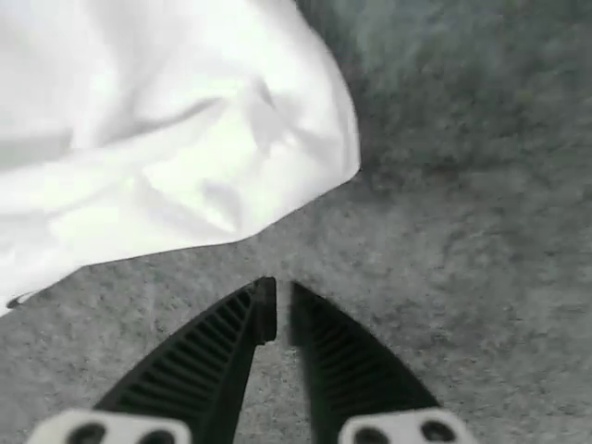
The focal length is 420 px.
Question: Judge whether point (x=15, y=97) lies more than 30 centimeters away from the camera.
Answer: No.

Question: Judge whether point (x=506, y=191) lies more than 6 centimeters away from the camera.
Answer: Yes.

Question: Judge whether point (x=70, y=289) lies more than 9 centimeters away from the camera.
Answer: Yes.

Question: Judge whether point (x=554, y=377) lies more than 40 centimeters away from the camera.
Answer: No.

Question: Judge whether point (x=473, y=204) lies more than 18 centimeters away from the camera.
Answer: No.

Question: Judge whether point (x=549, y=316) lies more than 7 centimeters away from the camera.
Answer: Yes.

